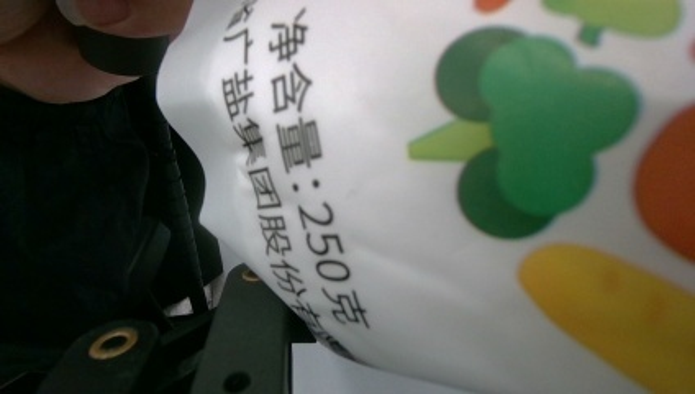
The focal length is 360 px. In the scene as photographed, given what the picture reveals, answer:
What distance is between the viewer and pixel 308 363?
0.193 m
